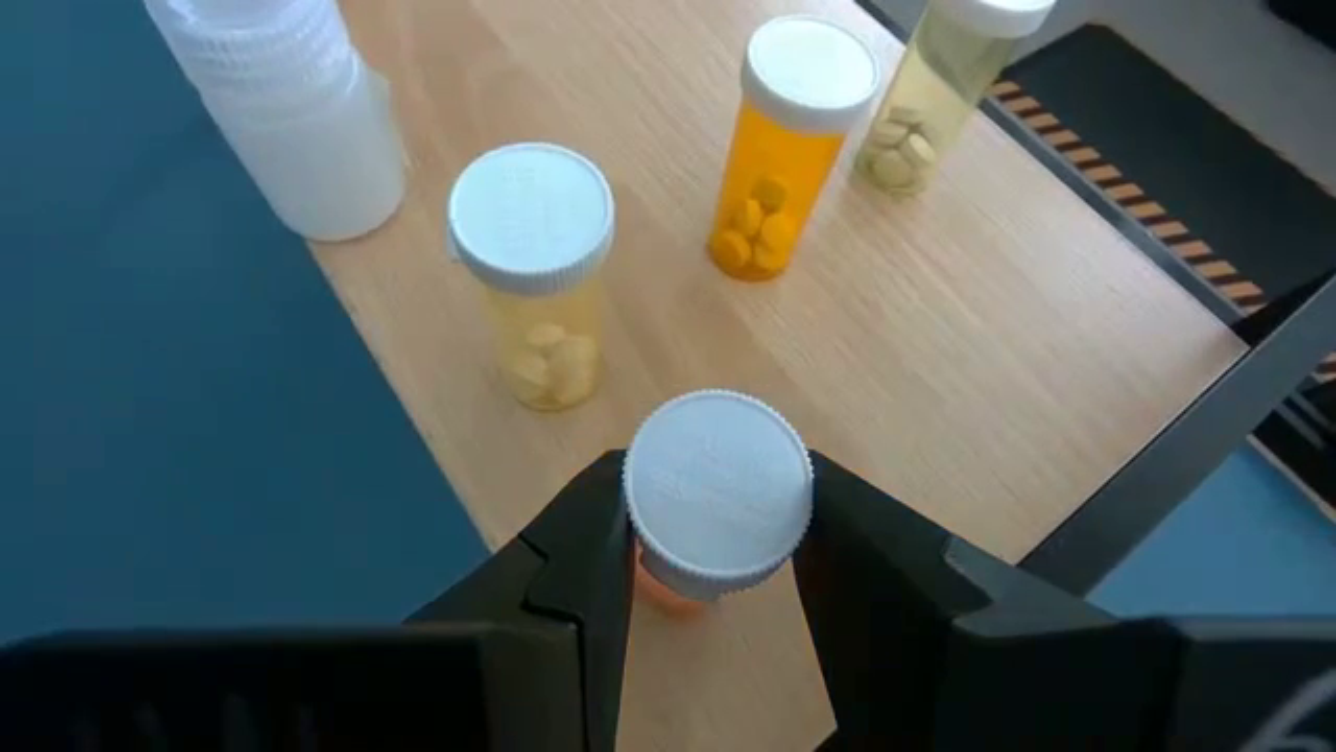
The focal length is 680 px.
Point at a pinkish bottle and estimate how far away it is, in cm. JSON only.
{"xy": [717, 498], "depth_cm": 8.7}
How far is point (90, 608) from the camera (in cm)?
25.4
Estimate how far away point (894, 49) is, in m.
0.222
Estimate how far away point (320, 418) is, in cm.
29.9
